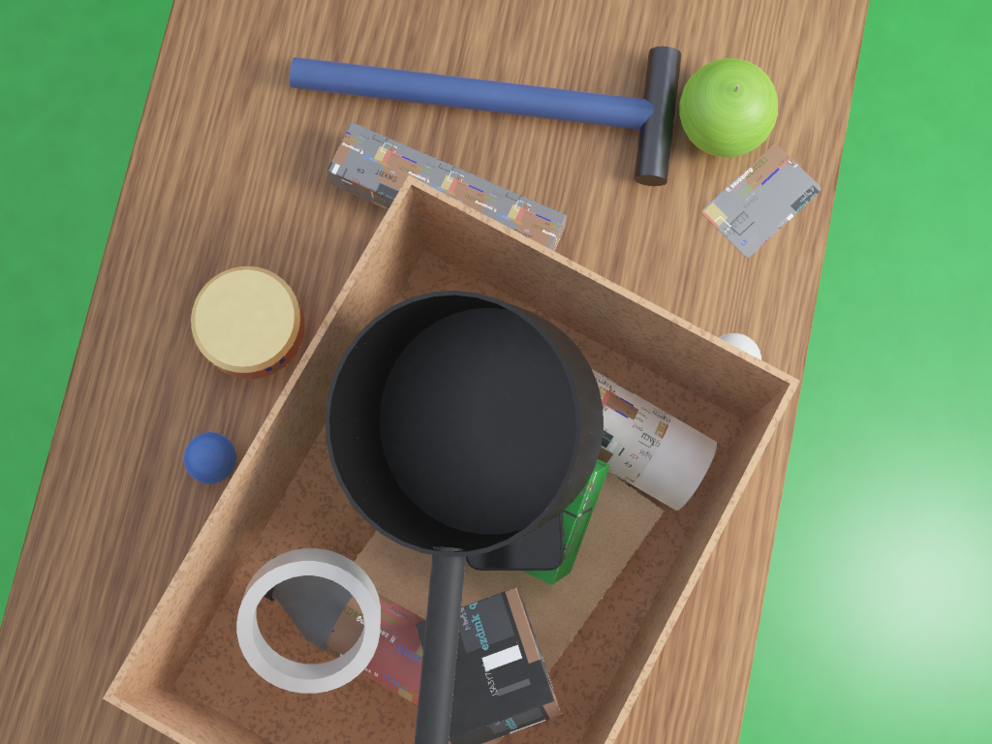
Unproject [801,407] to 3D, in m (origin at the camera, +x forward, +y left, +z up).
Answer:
(1.973, -0.436, -0.050)

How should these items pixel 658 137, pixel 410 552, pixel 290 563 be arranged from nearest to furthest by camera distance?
1. pixel 290 563
2. pixel 410 552
3. pixel 658 137

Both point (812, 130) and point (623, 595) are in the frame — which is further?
point (812, 130)

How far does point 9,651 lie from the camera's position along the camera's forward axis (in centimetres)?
106.0

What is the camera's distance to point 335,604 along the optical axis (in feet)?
3.21

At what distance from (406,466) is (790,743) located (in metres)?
1.11

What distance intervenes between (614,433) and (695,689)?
0.691ft

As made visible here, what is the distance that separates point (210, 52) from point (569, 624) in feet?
1.81

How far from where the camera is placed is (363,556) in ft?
3.41

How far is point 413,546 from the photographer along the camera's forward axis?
0.89 m

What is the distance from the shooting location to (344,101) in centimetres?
114.2

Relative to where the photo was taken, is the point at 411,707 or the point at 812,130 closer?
the point at 411,707

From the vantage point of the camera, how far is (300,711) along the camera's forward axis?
104.8cm

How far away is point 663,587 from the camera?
104.4 cm

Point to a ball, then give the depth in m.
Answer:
(209, 457), 1.048 m

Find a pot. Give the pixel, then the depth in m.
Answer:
(459,446), 0.975 m

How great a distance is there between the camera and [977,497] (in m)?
1.95

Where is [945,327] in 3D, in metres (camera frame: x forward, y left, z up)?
(1.994, -0.647, 0.063)

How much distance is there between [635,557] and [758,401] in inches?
6.22
